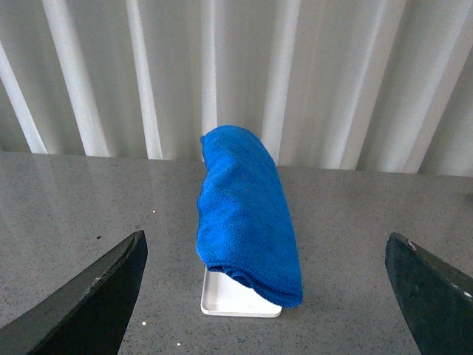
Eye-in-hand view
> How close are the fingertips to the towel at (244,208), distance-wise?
9.1 in.
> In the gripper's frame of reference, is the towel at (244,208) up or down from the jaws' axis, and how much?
Down 4.9 in.
